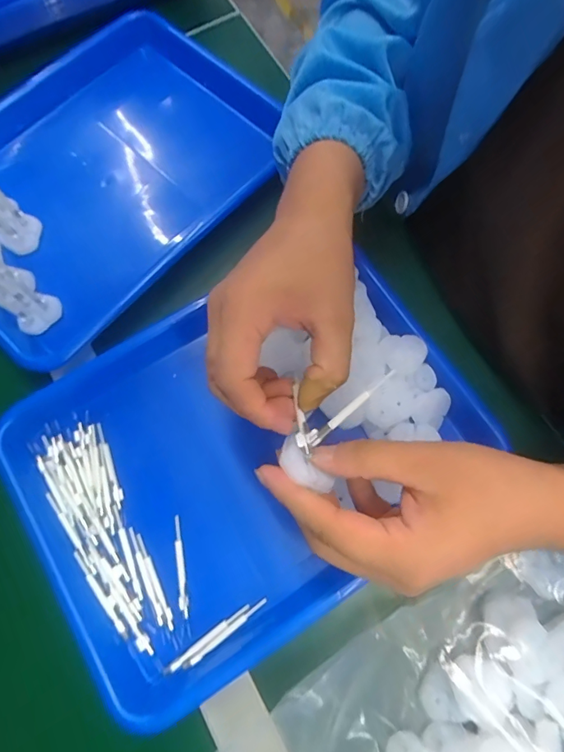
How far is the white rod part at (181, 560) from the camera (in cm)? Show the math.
Edge pixels: (177, 515), (184, 618)
Real size ≈ 7.7 cm
Apparent size = √((184 - 177)² + (618 - 515)²) = 103 px
Focal length ≈ 450 px
Depth = focal length · real size / apparent size = 450 · 7.7 / 103 = 33.6 cm
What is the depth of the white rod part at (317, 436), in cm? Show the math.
Edge pixels: (303, 451), (393, 370)
Real size ≈ 6.7 cm
Apparent size = √((393 - 303)² + (451 - 370)²) = 121 px
Depth = focal length · real size / apparent size = 450 · 6.7 / 121 = 24.9 cm
